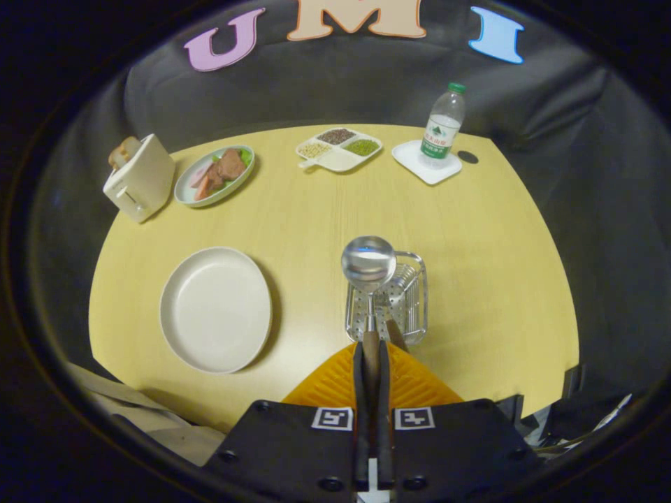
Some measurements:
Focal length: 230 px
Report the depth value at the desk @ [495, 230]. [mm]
349 mm

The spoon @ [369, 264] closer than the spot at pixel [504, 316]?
yep

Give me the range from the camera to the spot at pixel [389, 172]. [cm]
43.4 cm

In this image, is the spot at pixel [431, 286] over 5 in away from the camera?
yep

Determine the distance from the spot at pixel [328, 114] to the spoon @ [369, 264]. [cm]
61.5 cm

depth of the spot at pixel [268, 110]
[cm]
55.5 cm

